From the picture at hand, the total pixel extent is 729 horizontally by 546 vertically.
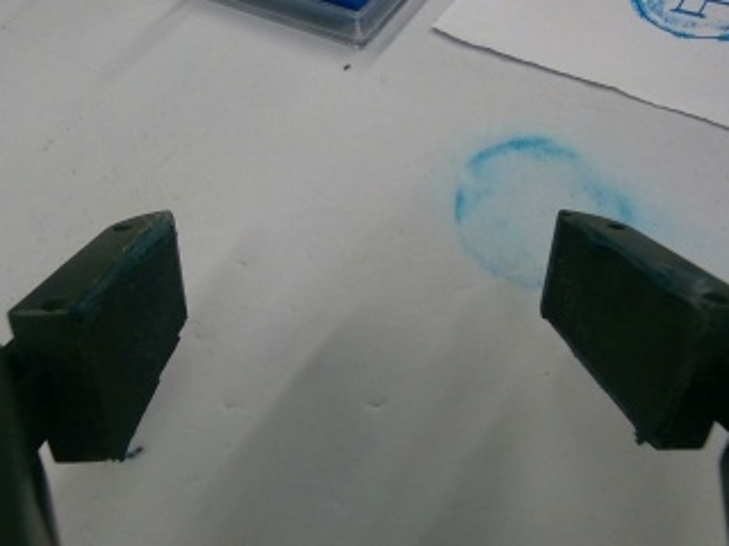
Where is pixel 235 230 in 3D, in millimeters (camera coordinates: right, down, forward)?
(-38, -13, 145)

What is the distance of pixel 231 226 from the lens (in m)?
0.146

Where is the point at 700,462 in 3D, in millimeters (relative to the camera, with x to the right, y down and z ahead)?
(69, 39, 105)

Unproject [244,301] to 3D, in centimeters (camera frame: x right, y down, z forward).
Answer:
(-3.3, 0.8, 13.4)

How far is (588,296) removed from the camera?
0.090 meters

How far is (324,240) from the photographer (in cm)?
14.0

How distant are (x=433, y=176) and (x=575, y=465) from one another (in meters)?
0.083

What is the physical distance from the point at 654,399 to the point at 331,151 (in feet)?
0.365

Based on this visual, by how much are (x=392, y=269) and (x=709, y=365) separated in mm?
75

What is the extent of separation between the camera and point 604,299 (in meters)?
0.086

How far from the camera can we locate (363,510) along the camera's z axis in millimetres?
107

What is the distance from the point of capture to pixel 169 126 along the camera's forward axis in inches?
6.64

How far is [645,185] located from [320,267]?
9.1cm

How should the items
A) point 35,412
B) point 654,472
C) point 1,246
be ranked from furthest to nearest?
point 1,246, point 654,472, point 35,412

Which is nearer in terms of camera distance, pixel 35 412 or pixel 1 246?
pixel 35 412

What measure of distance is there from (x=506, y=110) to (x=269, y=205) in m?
0.079

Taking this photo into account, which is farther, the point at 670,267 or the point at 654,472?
the point at 654,472

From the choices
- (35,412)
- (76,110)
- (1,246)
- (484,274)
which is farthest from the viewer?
(76,110)

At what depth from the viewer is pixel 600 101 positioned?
0.498ft

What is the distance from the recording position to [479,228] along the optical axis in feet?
0.447

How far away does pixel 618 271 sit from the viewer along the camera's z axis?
8.3cm

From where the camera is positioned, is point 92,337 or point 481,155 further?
point 481,155

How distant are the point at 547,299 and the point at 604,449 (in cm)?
3.6
